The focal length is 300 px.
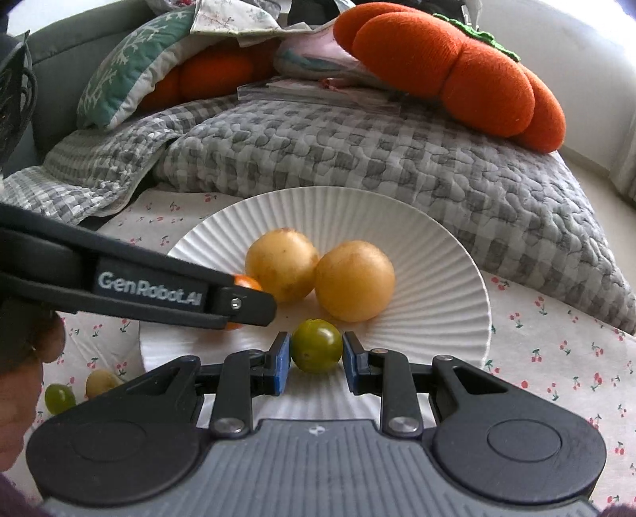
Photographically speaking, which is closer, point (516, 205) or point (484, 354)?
point (484, 354)

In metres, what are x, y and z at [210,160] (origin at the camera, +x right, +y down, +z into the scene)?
(-0.117, -0.122, 0.300)

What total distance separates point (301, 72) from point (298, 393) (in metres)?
0.494

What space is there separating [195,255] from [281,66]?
0.436 meters

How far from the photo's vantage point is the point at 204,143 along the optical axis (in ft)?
0.985

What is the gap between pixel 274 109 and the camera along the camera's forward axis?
0.330 metres

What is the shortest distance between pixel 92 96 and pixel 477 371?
61.4cm

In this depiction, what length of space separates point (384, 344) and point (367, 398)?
1.61 inches

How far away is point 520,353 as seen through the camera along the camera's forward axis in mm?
171

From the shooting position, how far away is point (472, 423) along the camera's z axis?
0.052m

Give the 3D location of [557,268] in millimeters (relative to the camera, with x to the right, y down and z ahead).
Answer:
(207, -1, 190)

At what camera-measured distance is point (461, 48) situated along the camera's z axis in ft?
0.761

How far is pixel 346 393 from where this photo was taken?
0.144 meters

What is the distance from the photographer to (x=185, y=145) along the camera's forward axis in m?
0.308

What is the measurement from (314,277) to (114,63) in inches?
19.70

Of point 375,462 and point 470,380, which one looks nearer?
point 375,462

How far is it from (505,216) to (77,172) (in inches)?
23.87

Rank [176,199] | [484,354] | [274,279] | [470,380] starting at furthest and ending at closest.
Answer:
1. [176,199]
2. [274,279]
3. [484,354]
4. [470,380]

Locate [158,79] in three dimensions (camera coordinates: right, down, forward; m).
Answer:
(-0.264, -0.320, 0.369)

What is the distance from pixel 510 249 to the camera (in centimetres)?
20.8

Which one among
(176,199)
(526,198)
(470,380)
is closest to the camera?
(470,380)

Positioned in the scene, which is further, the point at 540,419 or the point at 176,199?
the point at 176,199

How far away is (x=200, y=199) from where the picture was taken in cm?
31.0
